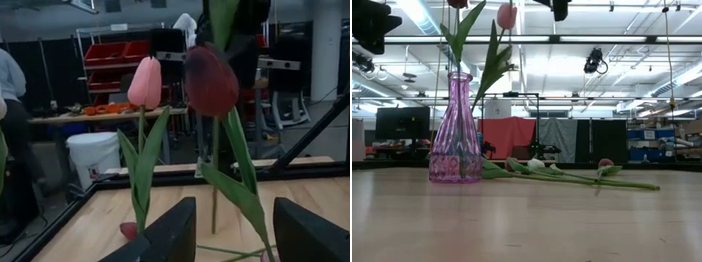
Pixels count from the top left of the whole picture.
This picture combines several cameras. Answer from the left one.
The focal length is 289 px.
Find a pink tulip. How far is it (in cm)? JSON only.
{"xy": [146, 82], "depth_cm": 25.0}
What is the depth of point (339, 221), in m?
0.580
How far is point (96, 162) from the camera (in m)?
2.517
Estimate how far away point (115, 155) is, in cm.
261.1
